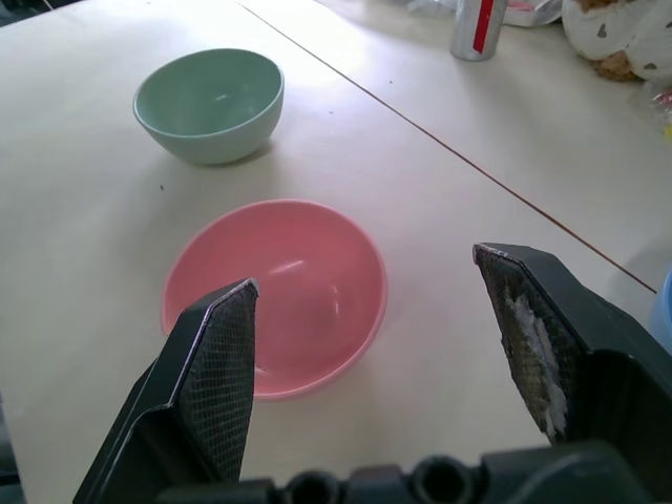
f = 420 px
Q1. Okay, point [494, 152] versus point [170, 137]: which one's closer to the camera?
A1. Point [170, 137].

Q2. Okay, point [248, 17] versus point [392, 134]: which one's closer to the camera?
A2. Point [392, 134].

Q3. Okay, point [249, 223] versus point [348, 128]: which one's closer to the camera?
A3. Point [249, 223].

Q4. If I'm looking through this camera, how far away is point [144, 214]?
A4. 0.352 metres.

